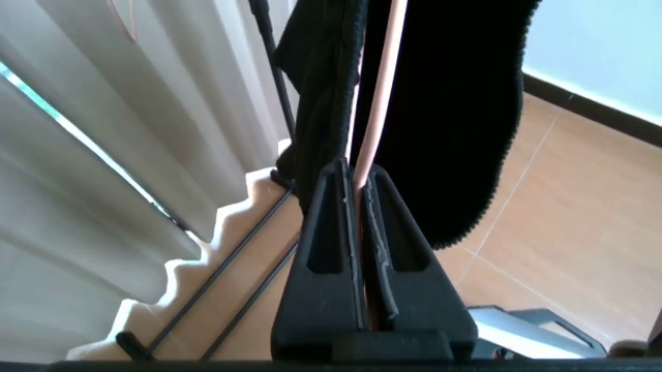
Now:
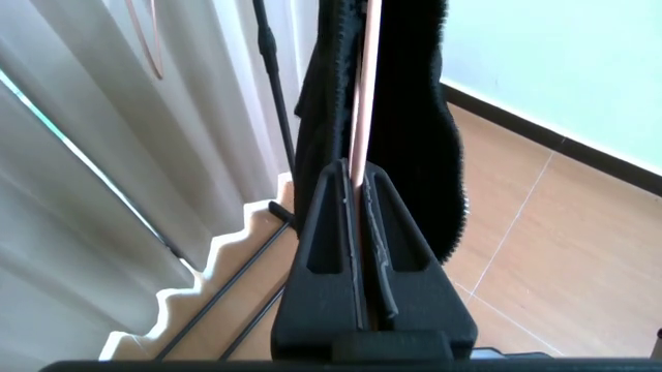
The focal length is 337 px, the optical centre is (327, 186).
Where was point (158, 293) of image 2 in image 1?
[166, 264]
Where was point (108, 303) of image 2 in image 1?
[117, 275]
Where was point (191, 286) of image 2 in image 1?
[198, 257]
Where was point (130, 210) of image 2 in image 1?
[131, 184]
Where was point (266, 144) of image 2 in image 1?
[264, 111]
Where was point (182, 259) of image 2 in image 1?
[188, 231]
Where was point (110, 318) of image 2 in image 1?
[119, 289]
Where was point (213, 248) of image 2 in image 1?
[219, 219]
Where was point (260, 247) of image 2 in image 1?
[264, 215]
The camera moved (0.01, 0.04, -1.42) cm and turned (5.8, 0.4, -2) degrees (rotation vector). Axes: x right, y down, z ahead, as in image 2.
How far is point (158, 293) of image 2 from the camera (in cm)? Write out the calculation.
Match in image 1: (166, 264)
Lens distortion: small
Corrected for the turn = (166, 264) rotated by (-5.8, -0.4, 2) degrees = (155, 295)
Parallax in x = 155 - 158 = -3 px, too small to triangulate
Depth by eye ≈ 115.5 cm
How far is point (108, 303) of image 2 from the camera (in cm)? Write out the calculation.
Match in image 1: (117, 275)
Lens distortion: small
Corrected for the turn = (117, 275) rotated by (-5.8, -0.4, 2) degrees = (103, 305)
Parallax in x = 103 - 108 = -5 px, too small to triangulate
Depth by eye ≈ 91.5 cm
